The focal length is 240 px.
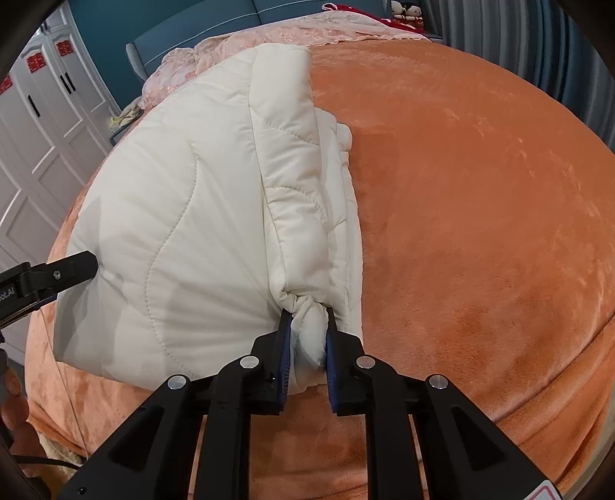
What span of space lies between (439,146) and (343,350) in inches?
9.31

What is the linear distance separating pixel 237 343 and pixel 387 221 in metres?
0.131

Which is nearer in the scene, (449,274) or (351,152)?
(449,274)

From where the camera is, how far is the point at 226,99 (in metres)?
0.119

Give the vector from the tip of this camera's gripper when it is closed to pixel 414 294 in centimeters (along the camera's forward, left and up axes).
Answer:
(0.5, -6.4, 1.4)

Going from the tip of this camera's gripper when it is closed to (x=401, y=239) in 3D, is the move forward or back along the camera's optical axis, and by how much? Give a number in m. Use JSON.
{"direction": "forward", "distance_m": 0.028}

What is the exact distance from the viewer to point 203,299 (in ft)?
0.323

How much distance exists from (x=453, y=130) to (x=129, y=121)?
79.44 inches

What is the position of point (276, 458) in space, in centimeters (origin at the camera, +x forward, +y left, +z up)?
(9.9, 1.8, -11.5)

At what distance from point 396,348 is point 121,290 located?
5.98 inches

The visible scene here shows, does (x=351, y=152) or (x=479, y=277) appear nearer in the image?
(x=479, y=277)

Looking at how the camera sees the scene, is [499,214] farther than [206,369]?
Yes

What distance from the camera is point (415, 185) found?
0.600 ft

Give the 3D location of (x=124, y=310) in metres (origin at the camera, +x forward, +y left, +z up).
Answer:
(0.094, 0.095, -0.028)

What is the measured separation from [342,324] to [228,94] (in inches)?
6.01

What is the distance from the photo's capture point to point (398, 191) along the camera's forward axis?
183 millimetres

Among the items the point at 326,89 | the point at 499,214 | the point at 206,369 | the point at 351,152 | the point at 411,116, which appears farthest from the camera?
the point at 326,89

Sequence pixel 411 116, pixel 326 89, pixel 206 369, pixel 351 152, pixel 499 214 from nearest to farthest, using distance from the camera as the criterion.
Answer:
pixel 206 369 → pixel 499 214 → pixel 351 152 → pixel 411 116 → pixel 326 89

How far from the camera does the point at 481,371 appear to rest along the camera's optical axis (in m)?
0.096

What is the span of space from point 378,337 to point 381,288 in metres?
0.031

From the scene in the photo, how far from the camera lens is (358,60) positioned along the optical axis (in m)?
0.521

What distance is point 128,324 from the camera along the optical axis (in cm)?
9.3

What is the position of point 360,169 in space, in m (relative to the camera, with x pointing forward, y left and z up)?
(0.215, -0.051, 0.085)

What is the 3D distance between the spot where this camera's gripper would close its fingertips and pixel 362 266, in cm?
5.2

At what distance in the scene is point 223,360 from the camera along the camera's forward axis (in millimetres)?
101

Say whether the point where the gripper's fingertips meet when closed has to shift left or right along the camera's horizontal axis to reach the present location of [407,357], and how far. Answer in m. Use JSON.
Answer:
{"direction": "right", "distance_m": 0.054}

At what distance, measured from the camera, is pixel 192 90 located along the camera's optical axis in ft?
0.432
